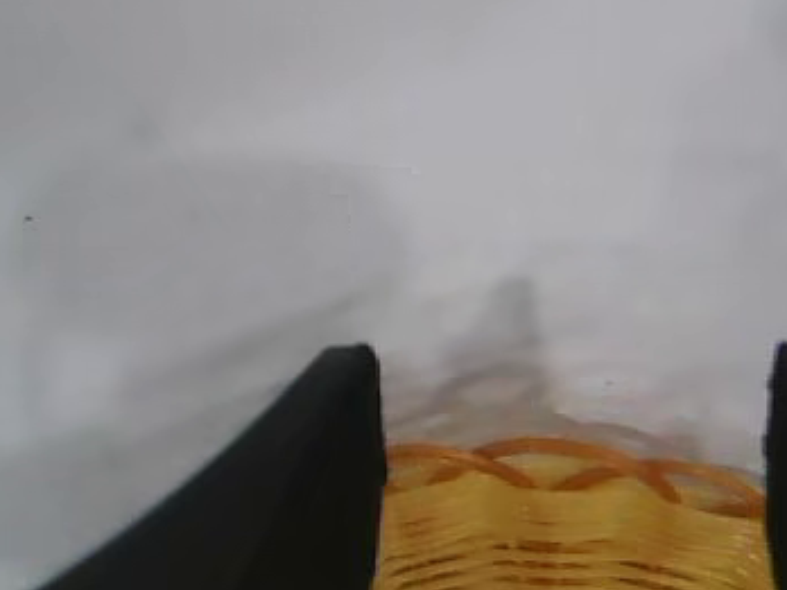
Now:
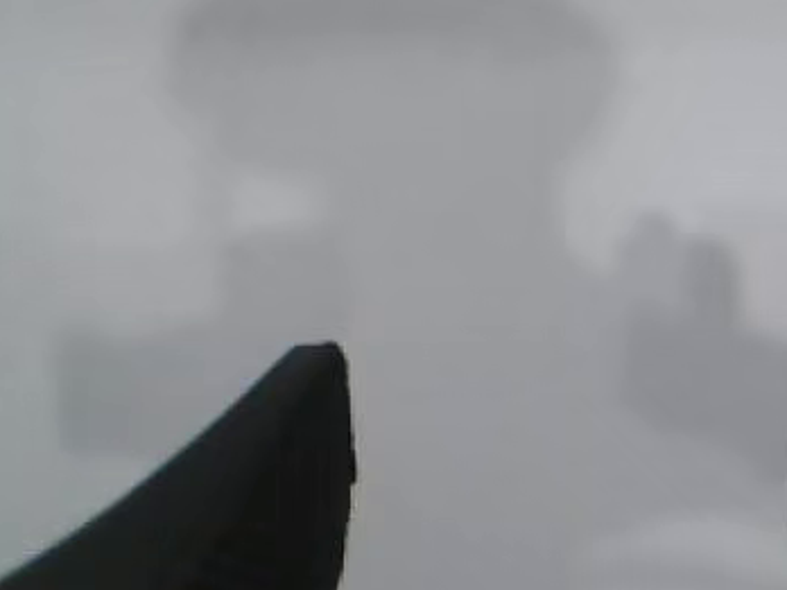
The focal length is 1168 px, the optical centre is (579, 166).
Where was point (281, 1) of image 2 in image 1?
out of view
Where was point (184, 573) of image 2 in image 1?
on the gripper
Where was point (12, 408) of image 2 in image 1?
out of view
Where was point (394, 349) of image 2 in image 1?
out of view
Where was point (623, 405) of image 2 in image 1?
out of view
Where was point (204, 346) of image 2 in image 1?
out of view
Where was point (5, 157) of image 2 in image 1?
out of view
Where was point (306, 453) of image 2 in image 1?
on the gripper
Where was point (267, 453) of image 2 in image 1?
on the gripper
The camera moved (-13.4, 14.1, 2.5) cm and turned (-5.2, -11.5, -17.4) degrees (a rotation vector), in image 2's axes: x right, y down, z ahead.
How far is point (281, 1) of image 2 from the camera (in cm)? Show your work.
In image 1: out of view, so can't triangulate
Depth by eye ≈ 22.1 cm
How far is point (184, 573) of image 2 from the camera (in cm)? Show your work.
In image 1: it moves with the camera, so can't triangulate
Depth by eye ≈ 7.8 cm
